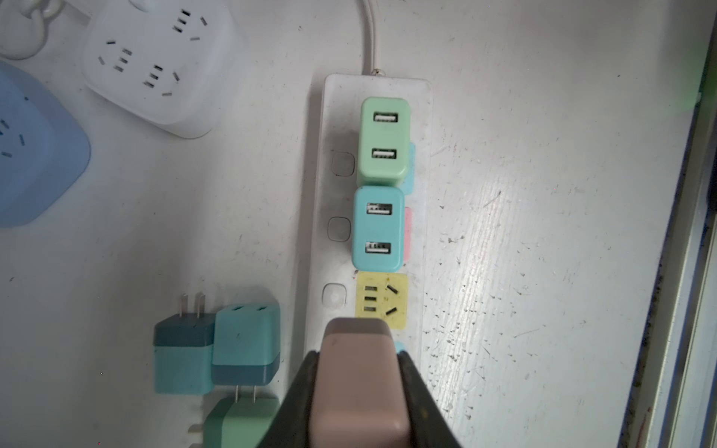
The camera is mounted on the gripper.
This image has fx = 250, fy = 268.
<question>In a camera coordinate system whose z axis points into the scene, would the plug sit at a higher z than the yellow socket?</question>
<answer>No.</answer>
<question>Which direction should the plug be pushed, toward the camera or away from the camera, so it ends up the same distance from the lens as the teal charger seen at (378,229)?</question>
<answer>Away from the camera.</answer>
